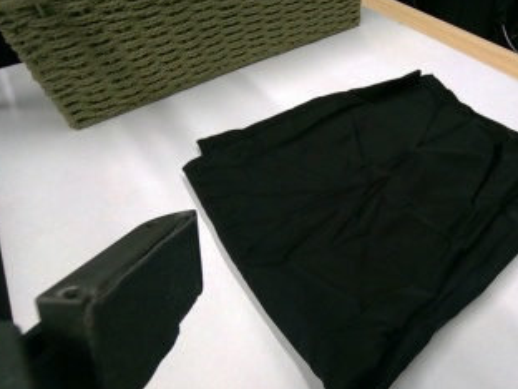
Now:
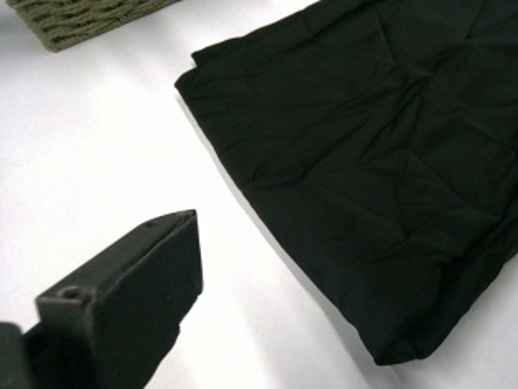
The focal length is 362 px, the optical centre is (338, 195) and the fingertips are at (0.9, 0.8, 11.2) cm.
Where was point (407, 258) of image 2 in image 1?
[361, 328]
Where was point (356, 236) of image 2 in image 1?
[324, 310]
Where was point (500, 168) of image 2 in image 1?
[437, 255]
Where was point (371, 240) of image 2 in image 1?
[335, 312]
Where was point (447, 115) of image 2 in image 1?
[400, 209]
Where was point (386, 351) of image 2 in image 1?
out of view
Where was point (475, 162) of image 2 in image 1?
[419, 249]
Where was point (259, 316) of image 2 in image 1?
[246, 368]
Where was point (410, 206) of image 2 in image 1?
[367, 285]
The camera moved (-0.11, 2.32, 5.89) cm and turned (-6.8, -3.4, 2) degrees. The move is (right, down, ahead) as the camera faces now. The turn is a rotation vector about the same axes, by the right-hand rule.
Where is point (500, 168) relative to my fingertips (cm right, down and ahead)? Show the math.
Same point in image 1: (437, 255)
Lens distortion: small
Without the rotation = (437, 255) rotated by (6.8, 3.4, -2) degrees = (460, 208)
Disparity in x = 460 - 500 = -40 px
Pixels from centre = 460 - 338 = 122 px
Depth = (focal length * move right - pixels from centre * move ahead) / disparity = (362 * (-0.11) - 122 * 5.89) / (-40) = (-39.82 - 718.58) / (-40) = -758.4 / (-40) = 19.0 cm
Right of the camera = (x - centre x) * depth / focal length = (500 - 338) * 19.0 / 362 = 8.5 cm
Down from the camera = (y - centre y) * depth / focal length = (168 - 195) * 19.0 / 362 = -1.4 cm
Offset = (right, down, depth) - fingertips = (8.5, -1.4, 19.0) - (0.9, 0.8, 11.2) = (7.6, -2.2, 7.8) cm
Is that point where the fingertips would close? no
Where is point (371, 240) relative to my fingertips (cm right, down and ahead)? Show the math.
Same point in image 1: (335, 312)
Lens distortion: small
Without the rotation = (335, 312) rotated by (6.8, 3.4, -2) degrees = (360, 266)
Disparity in y = 266 - 240 = 26 px
Pixels from centre = 266 - 195 = 71 px
Depth = (focal length * move down - pixels from centre * move ahead) / disparity = (362 * 2.32 - 71 * 5.89) / 26 = (839.84 - 418.19) / 26 = 421.65 / 26 = 16.2 cm
Right of the camera = (x - centre x) * depth / focal length = (371 - 338) * 16.2 / 362 = 1.5 cm
Down from the camera = (y - centre y) * depth / focal length = (240 - 195) * 16.2 / 362 = 2.0 cm
Offset = (right, down, depth) - fingertips = (1.5, 2.0, 16.2) - (0.9, 0.8, 11.2) = (0.6, 1.2, 5.0) cm
Is that point where the fingertips would close? no
